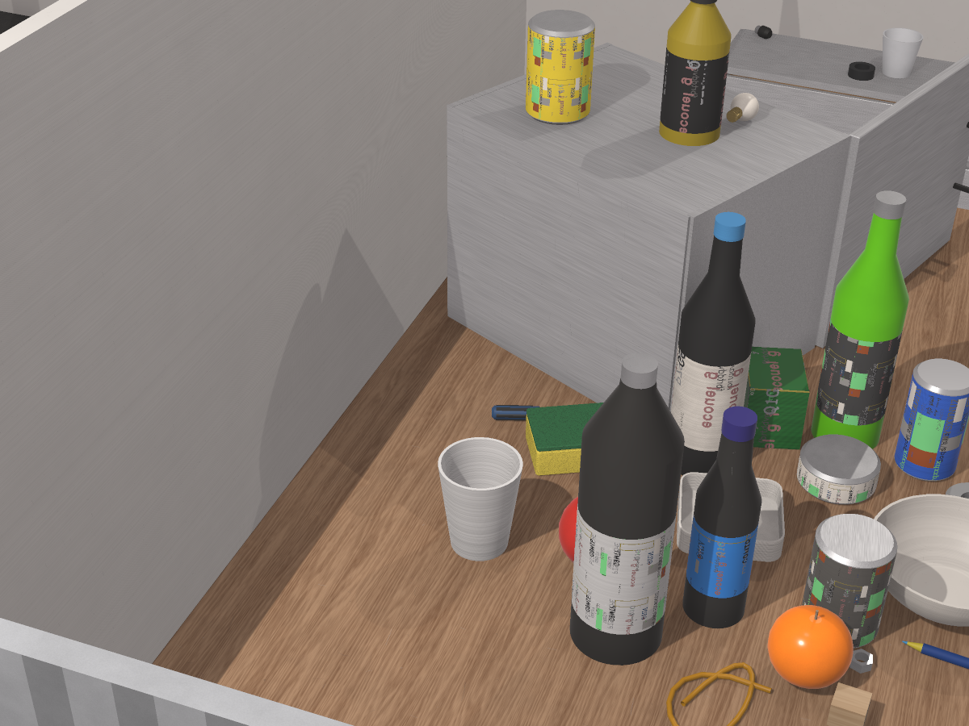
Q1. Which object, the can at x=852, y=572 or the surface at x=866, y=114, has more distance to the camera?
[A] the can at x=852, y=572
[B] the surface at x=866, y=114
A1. [B] the surface at x=866, y=114

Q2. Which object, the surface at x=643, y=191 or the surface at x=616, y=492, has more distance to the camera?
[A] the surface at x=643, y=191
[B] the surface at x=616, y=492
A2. [A] the surface at x=643, y=191

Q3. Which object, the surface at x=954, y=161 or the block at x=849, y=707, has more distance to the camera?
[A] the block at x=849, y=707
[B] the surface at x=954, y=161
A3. [B] the surface at x=954, y=161

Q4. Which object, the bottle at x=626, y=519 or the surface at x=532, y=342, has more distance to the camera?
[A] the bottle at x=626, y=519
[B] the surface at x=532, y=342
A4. [B] the surface at x=532, y=342

